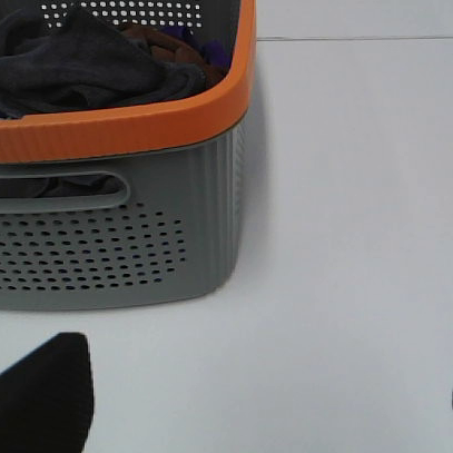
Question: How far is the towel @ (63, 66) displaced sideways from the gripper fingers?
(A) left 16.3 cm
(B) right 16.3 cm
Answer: A

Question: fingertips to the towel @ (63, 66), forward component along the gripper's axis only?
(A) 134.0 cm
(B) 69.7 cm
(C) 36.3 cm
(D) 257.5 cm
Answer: C

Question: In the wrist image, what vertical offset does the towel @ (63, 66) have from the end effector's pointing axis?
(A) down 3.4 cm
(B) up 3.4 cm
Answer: B

